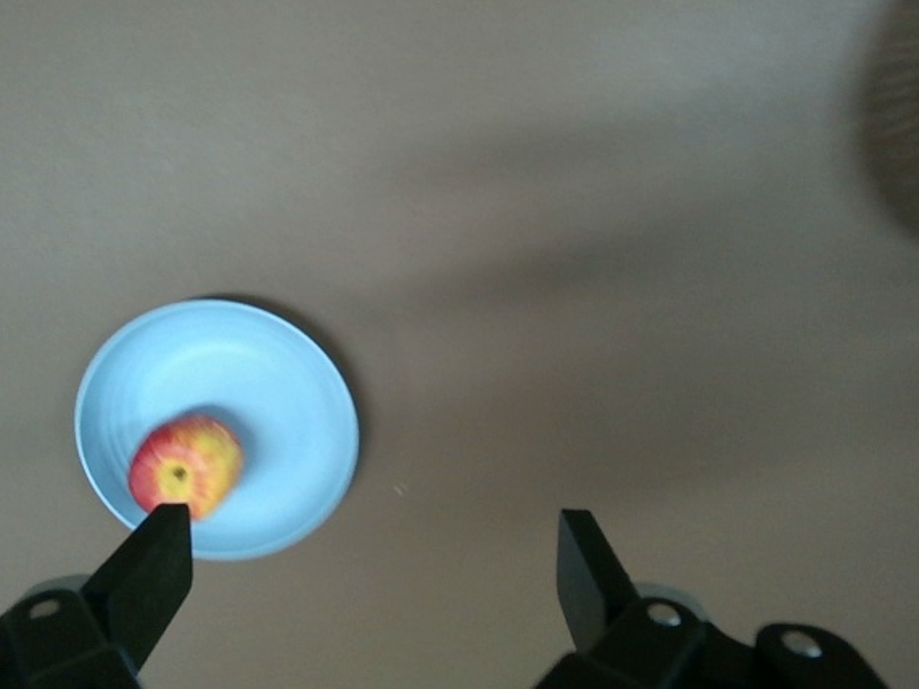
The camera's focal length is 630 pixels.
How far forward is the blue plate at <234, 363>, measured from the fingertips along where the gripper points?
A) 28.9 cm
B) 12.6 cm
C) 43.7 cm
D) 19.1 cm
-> A) 28.9 cm
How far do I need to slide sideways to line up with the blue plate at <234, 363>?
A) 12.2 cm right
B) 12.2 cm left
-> B) 12.2 cm left
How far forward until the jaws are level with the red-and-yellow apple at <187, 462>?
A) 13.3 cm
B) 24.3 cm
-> B) 24.3 cm
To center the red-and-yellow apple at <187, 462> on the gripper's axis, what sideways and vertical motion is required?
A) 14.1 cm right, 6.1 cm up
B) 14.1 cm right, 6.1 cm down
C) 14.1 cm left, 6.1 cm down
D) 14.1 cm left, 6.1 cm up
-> C) 14.1 cm left, 6.1 cm down
